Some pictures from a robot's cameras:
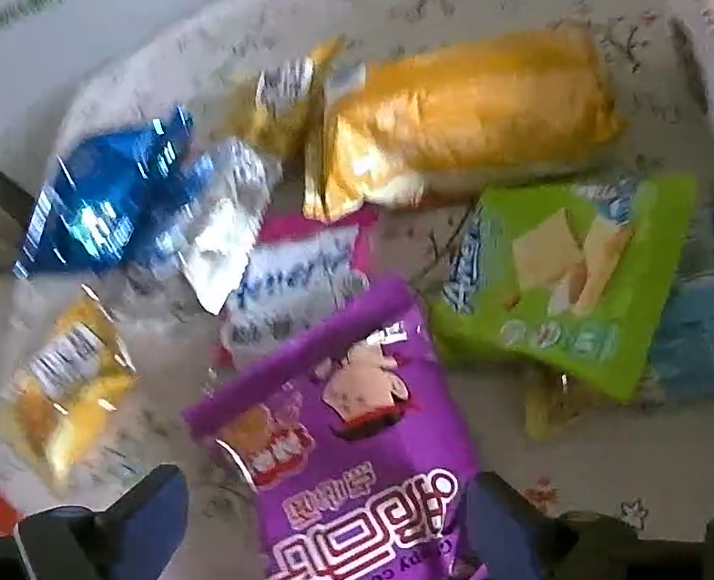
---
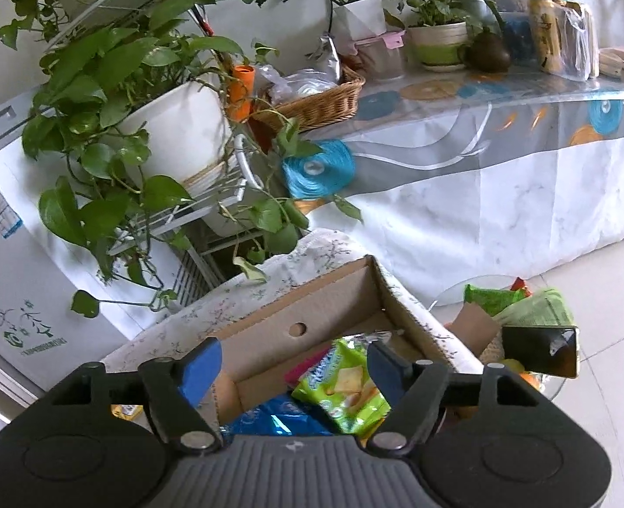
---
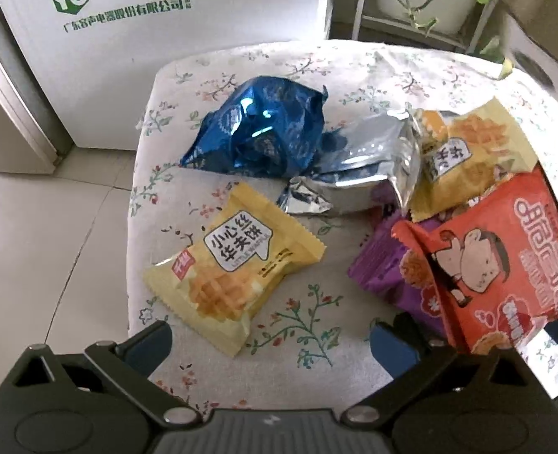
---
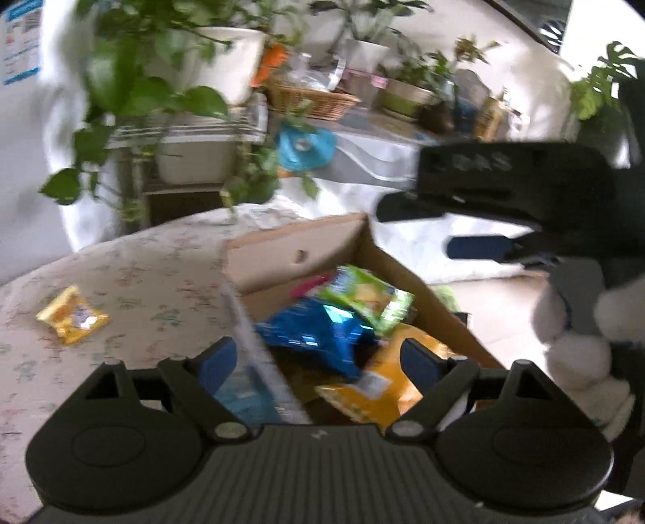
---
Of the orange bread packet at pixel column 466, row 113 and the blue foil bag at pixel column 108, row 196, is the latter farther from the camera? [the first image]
yes
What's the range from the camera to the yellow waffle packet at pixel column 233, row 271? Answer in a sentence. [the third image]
The yellow waffle packet at pixel column 233, row 271 is at a depth of 16.0 centimetres.
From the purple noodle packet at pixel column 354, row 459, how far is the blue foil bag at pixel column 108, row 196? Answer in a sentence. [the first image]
The Euclidean distance from the purple noodle packet at pixel column 354, row 459 to the blue foil bag at pixel column 108, row 196 measures 17.6 centimetres.
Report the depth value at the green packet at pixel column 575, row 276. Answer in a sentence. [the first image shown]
The green packet at pixel column 575, row 276 has a depth from the camera of 19.5 centimetres.
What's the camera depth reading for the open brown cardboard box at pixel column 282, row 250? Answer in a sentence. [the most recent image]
The open brown cardboard box at pixel column 282, row 250 sits 32.9 centimetres from the camera.
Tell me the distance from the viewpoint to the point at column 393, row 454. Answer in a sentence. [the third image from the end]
Measured from the camera, the point at column 393, row 454 is 5.1 centimetres away.
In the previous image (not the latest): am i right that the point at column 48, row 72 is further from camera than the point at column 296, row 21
yes
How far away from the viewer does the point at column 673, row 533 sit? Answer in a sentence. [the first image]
The point at column 673, row 533 has a depth from the camera of 17.5 centimetres.
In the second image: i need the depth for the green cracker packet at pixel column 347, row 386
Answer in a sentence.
The distance between the lens and the green cracker packet at pixel column 347, row 386 is 24.0 centimetres.
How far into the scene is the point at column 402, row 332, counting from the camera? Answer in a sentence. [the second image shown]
The point at column 402, row 332 appears at a camera distance of 30.7 centimetres.
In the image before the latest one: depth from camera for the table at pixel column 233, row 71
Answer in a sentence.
From where the picture was taken, the table at pixel column 233, row 71 is about 29.4 centimetres away.
